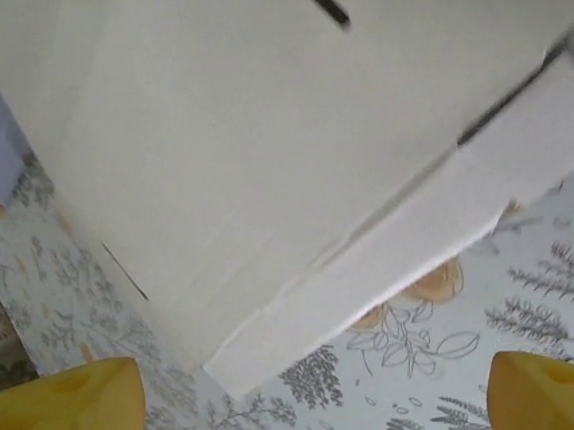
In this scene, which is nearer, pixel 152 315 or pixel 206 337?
pixel 206 337

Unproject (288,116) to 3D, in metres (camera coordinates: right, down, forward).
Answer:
(0.001, -0.038, 0.199)

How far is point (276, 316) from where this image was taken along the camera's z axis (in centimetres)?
25.3

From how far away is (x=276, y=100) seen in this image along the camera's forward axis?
0.656 ft

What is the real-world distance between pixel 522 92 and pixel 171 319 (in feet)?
0.83

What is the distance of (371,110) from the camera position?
0.567 feet

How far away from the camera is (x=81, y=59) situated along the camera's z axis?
286mm

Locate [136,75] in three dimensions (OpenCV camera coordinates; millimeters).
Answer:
(-74, -68, 257)

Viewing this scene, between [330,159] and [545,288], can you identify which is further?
[330,159]

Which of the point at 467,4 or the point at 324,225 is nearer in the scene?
the point at 467,4

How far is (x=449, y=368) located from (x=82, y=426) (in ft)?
0.49

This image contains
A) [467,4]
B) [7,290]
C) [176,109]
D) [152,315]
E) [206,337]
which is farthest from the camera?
[7,290]

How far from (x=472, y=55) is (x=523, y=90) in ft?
0.06

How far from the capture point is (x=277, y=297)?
0.25 m

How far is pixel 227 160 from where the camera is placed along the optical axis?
234 mm

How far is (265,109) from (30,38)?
19.6 cm

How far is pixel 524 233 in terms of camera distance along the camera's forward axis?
0.502 feet

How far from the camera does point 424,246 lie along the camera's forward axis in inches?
7.07

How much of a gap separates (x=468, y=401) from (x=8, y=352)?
619mm

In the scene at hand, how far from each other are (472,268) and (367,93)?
6.7cm

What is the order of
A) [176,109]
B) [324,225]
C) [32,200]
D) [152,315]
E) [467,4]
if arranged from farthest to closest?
1. [32,200]
2. [152,315]
3. [176,109]
4. [324,225]
5. [467,4]

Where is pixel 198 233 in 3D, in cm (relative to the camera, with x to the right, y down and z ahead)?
(-4.5, 0.9, 27.2)

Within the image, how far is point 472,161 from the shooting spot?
0.15m
